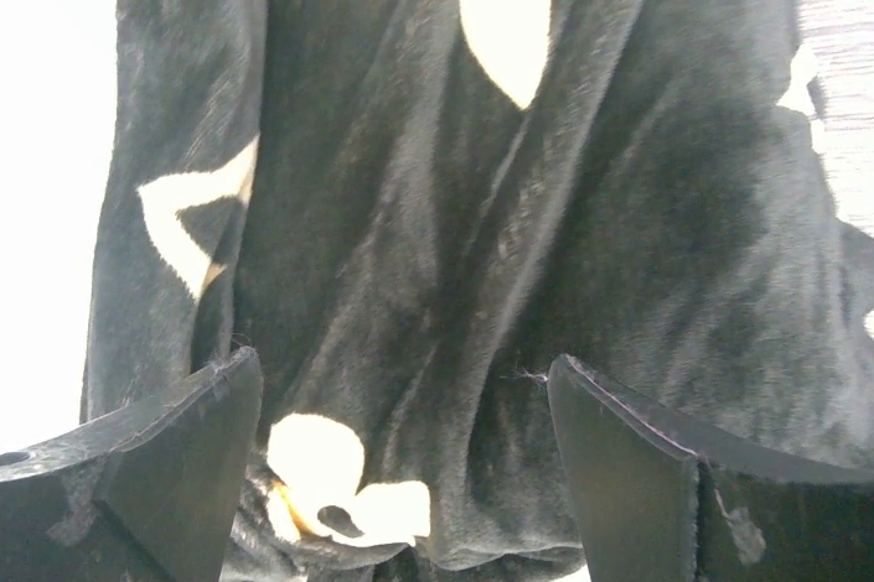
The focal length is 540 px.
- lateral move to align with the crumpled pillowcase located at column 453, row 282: Right by 0.8 inches
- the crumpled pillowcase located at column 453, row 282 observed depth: 8.7 inches
